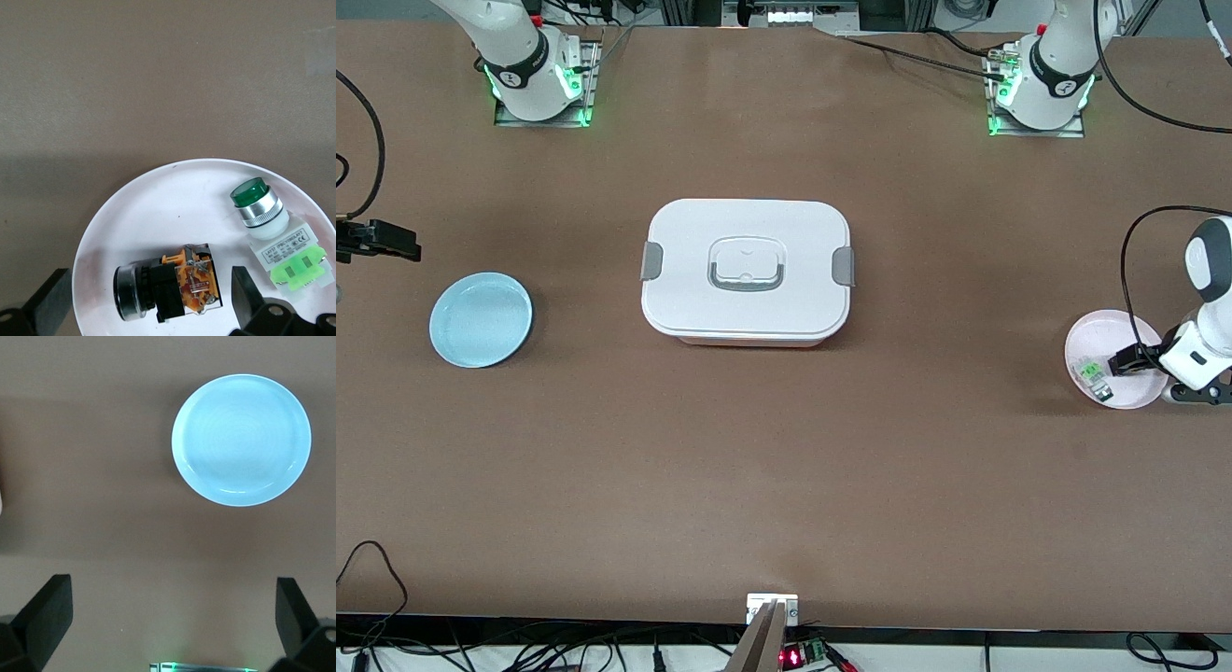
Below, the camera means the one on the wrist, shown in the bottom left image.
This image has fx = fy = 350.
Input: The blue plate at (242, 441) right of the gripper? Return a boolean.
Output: True
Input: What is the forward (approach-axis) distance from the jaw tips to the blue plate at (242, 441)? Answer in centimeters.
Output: 32.1 cm
